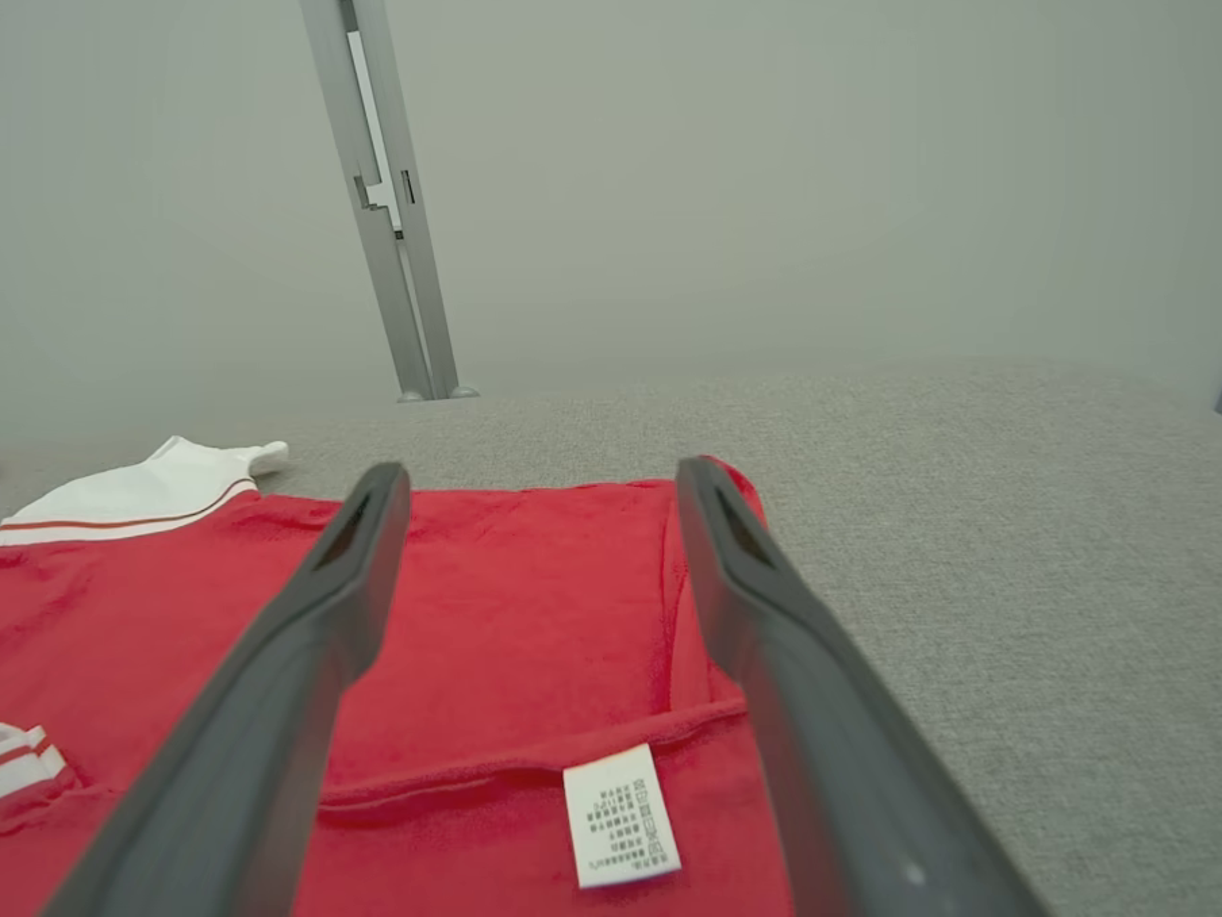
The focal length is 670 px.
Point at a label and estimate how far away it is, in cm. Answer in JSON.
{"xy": [618, 814], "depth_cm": 17.5}
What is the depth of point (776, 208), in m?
0.720
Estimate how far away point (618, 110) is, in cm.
68.7
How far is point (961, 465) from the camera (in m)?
0.340
